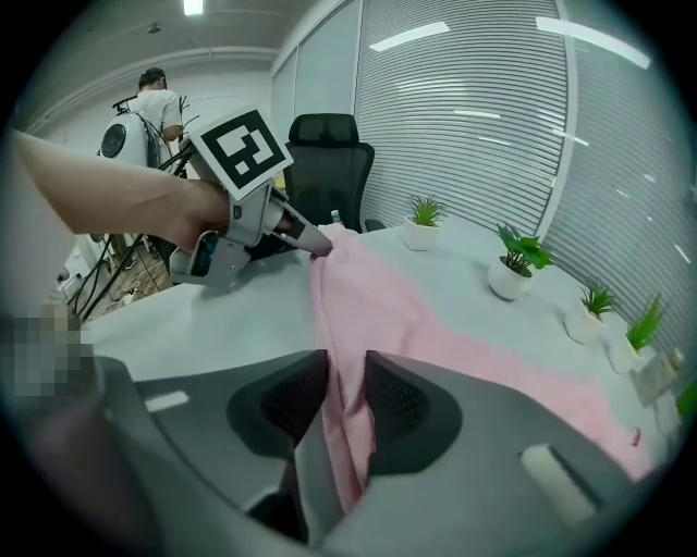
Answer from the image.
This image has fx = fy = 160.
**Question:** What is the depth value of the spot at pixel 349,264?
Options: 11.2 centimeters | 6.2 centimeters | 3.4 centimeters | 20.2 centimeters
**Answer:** 20.2 centimeters

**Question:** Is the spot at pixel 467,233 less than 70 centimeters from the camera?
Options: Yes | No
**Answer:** Yes

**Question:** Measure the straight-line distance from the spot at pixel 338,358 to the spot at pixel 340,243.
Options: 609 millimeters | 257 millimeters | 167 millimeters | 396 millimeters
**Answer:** 167 millimeters

